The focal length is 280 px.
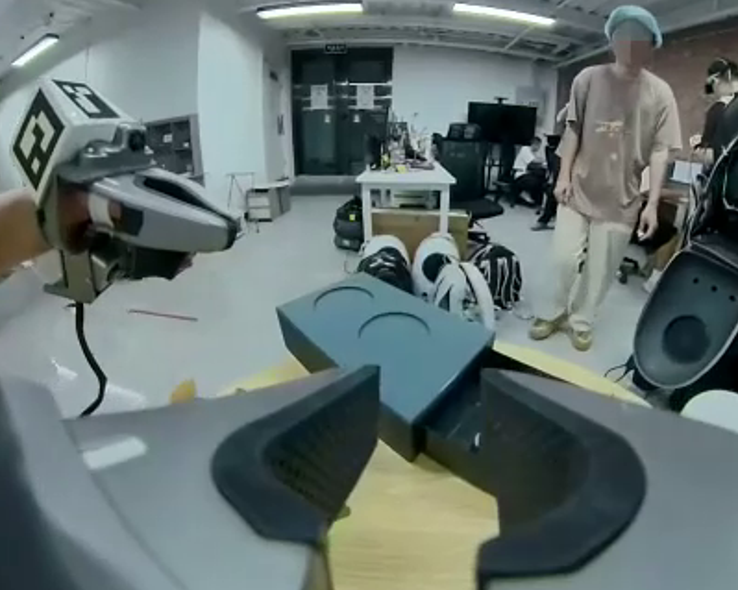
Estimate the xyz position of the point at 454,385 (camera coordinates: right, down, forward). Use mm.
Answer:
(76, 87, 254)

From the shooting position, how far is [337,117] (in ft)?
14.44

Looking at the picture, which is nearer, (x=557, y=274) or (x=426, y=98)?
(x=557, y=274)

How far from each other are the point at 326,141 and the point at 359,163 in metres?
0.75

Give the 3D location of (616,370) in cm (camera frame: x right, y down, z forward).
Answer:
(118.7, 44.9, 106.4)

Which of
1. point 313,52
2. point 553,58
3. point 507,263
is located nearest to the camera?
point 507,263

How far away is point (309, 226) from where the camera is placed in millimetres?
3108

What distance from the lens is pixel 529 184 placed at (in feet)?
11.01

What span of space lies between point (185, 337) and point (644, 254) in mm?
3676

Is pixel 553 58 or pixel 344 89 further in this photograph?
pixel 344 89

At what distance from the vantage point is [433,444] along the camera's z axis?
0.23 meters

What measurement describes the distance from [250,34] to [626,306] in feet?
16.41

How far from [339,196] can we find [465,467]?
4.37m

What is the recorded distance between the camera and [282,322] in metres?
0.38

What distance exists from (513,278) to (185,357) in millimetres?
1854

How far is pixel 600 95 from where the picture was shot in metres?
0.70

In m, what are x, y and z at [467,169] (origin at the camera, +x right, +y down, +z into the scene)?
(0.833, -1.084, 2.139)

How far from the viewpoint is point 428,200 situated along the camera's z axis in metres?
2.77

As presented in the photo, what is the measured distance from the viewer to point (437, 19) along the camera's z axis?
251.0 cm

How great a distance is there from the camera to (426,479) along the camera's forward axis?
0.24 meters

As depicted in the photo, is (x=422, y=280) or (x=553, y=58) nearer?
(x=422, y=280)

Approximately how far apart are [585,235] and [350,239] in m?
1.85

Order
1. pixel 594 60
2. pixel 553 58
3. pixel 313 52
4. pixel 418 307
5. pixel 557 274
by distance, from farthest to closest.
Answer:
pixel 313 52
pixel 553 58
pixel 594 60
pixel 557 274
pixel 418 307
